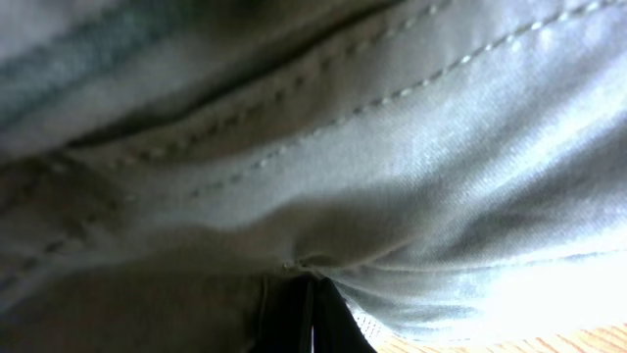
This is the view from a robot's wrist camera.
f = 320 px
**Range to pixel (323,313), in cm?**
7.0 centimeters.

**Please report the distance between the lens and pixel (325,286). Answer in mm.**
82 millimeters.

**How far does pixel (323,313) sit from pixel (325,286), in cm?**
1.2 centimeters.

